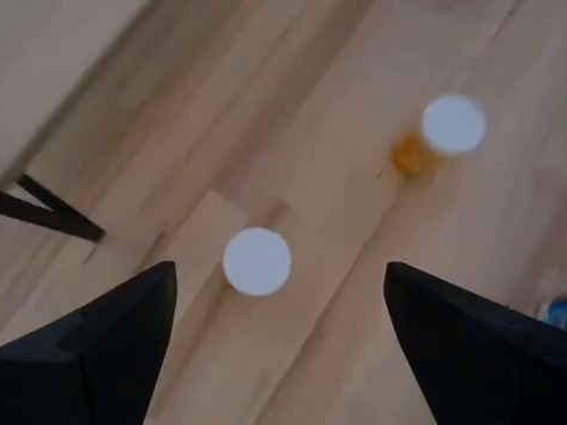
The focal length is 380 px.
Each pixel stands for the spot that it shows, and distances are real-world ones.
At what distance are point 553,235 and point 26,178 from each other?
0.46 m

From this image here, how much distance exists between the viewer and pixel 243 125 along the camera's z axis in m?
0.34

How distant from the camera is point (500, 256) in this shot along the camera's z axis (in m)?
0.34

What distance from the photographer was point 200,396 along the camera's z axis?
29.3 centimetres

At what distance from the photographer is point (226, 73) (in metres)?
0.34

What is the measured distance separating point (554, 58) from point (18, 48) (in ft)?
1.44

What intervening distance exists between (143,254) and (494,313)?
0.28m

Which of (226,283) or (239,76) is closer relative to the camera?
(226,283)

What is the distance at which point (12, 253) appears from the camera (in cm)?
29.5

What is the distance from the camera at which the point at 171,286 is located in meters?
0.10

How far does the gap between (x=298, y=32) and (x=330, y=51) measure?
0.114 ft

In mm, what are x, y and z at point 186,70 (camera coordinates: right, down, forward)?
(-89, -129, 340)

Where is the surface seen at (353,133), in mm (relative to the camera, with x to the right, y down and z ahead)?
(61, -70, 346)

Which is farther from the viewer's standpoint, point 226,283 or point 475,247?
point 475,247

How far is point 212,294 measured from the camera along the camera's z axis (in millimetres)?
308

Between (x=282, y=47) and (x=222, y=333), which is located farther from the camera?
(x=282, y=47)

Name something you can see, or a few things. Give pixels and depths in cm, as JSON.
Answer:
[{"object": "cap", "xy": [258, 260], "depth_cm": 25.1}]

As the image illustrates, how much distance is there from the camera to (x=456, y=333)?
79 mm
